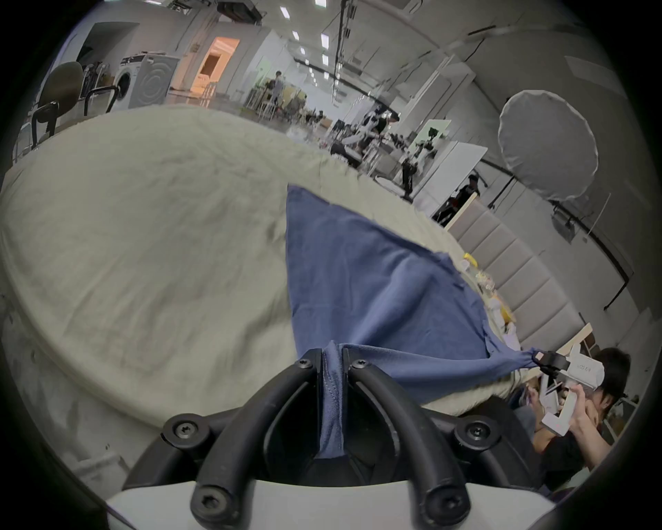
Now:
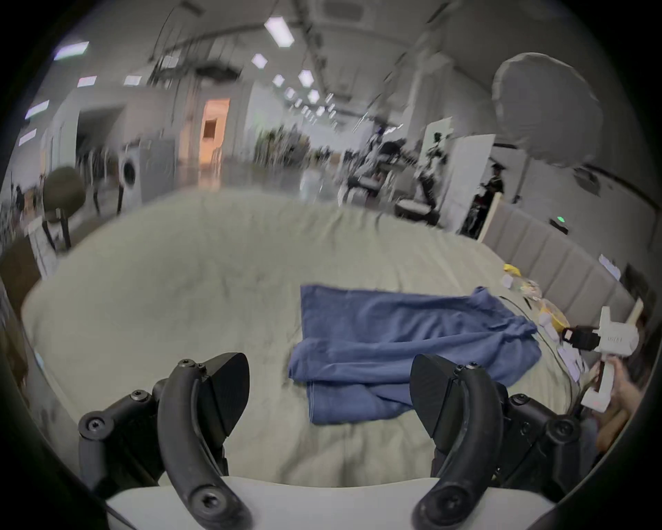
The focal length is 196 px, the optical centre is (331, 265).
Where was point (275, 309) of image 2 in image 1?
[262, 193]
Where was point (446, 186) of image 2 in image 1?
[426, 179]
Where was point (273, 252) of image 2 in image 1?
[264, 159]
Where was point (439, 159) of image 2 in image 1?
[427, 152]
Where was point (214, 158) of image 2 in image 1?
[207, 91]
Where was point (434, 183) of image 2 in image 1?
[416, 172]
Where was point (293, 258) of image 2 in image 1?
[282, 169]
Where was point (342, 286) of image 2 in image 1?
[324, 200]
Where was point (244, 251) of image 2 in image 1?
[237, 152]
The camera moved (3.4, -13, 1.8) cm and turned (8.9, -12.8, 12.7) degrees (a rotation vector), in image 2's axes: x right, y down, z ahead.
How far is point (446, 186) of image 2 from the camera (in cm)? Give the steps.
In image 1: (426, 179)
Lens distortion: too large to triangulate
Depth by eye ≈ 307.9 cm
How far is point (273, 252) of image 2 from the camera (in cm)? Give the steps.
In image 1: (264, 159)
Lens distortion: too large to triangulate
Depth by eye ≈ 48.2 cm
